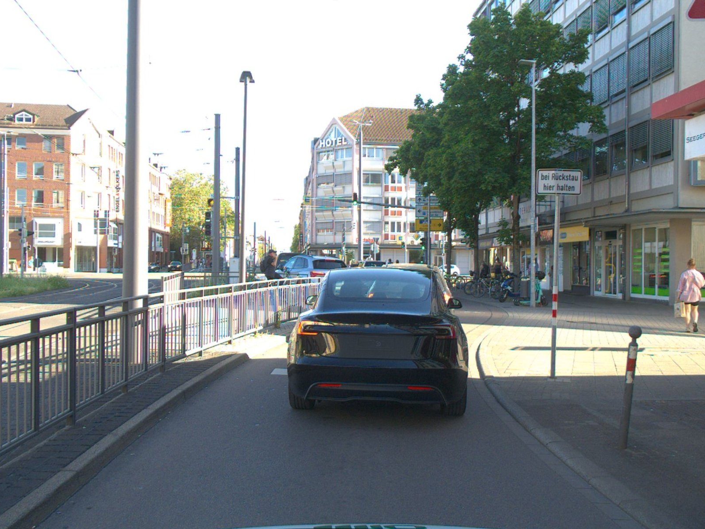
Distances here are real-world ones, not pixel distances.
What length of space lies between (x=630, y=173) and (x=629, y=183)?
0.41m

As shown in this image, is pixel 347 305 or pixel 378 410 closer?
pixel 347 305

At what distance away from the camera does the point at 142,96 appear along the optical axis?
9616 millimetres

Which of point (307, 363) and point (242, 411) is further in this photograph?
point (242, 411)

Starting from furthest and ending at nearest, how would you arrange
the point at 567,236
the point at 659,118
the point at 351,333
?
the point at 567,236, the point at 659,118, the point at 351,333

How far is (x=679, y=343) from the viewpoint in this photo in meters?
14.1

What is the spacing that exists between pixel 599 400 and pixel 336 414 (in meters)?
3.13

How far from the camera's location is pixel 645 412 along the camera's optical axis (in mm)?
7276

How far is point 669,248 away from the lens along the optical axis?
87.1ft

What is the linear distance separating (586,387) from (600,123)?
21.1 metres

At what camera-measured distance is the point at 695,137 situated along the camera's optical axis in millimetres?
9258

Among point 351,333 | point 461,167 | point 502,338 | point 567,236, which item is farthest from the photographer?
point 567,236

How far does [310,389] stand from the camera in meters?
6.65

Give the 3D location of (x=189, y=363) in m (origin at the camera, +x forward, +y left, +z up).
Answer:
(9.56, 2.20, -1.28)

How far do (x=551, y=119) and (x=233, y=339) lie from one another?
811 inches

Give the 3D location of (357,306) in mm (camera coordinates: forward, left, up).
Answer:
(6712, -45, -372)

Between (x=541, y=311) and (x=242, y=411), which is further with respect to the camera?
(x=541, y=311)

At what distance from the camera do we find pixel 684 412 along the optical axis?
7.29 m

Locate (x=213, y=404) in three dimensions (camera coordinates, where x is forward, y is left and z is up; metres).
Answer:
(7.61, 1.50, -1.43)

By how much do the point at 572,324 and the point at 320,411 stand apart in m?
12.7

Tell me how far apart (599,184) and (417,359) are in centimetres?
2835

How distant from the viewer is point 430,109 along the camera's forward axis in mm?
44155

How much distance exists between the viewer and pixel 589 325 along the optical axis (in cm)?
1773
